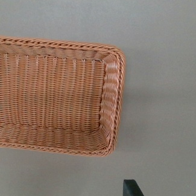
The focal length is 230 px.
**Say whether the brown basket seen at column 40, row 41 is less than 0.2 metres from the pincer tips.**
nope

